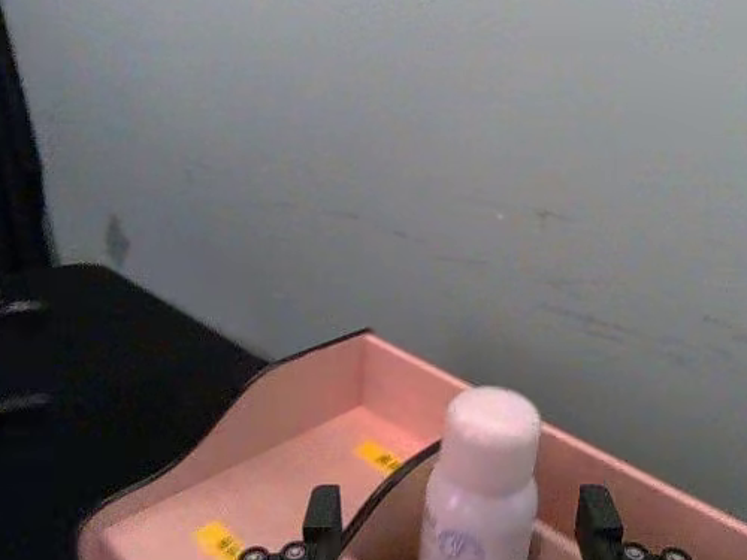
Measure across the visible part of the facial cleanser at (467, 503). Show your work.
Real size ≈ 4.3 cm
Edge pixels: (425, 499), (536, 512)
Size in the image = √((536 - 425)² + (512 - 499)²) = 112 px
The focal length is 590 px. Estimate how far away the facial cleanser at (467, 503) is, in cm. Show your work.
Distance = focal length · real size / size in the image = 590 · 4.3 / 112 = 22.7 cm
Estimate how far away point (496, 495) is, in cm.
21.2
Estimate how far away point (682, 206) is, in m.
0.318
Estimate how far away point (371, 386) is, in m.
0.392
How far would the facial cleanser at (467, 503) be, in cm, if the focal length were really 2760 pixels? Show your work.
Distance = focal length · real size / size in the image = 2760 · 4.3 / 112 = 106.0 cm
